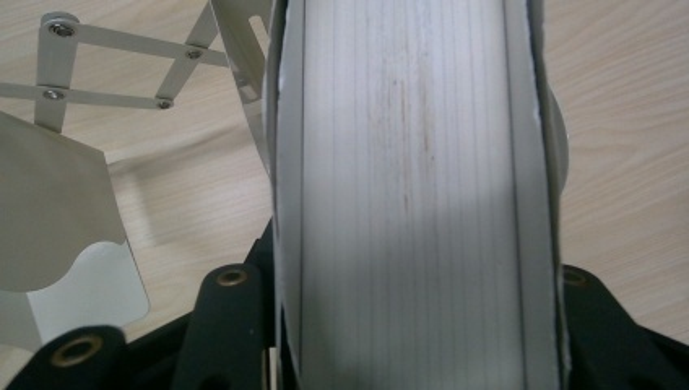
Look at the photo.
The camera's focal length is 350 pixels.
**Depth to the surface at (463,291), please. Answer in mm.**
Around 61mm.

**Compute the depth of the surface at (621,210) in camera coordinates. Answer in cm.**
It's about 30.0cm away.

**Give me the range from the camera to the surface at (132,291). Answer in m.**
The depth is 0.279m.

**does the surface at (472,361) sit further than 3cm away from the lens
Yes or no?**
Yes

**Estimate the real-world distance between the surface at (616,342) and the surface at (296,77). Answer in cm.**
My estimate is 7.3cm.

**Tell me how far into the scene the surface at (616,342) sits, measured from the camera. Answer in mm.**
Somewhere near 59mm.

